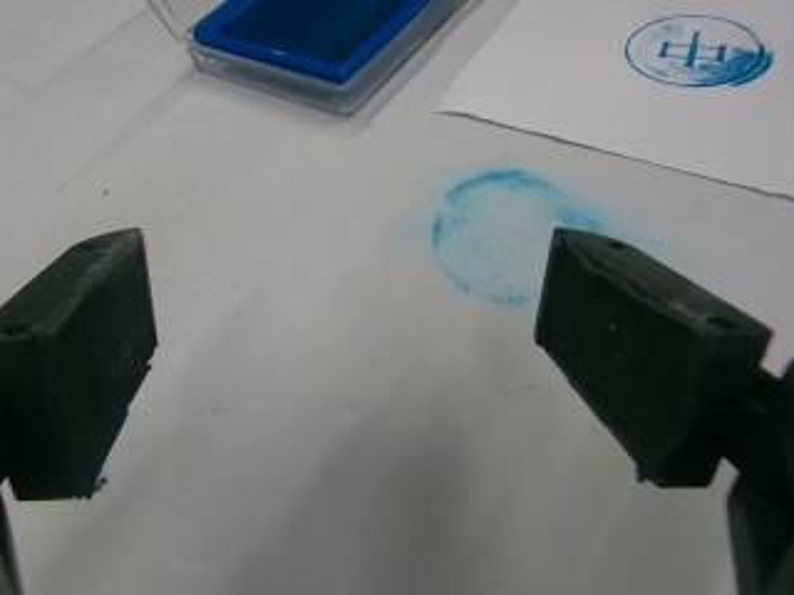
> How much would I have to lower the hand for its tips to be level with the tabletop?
The tips are 0.040 m up.
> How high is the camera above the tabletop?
The camera is at 0.125 m.
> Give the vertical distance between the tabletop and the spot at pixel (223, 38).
It's 0.015 m up.
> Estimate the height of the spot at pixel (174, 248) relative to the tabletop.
It's 0.000 m up.
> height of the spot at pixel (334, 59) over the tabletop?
Its height is 0.015 m.
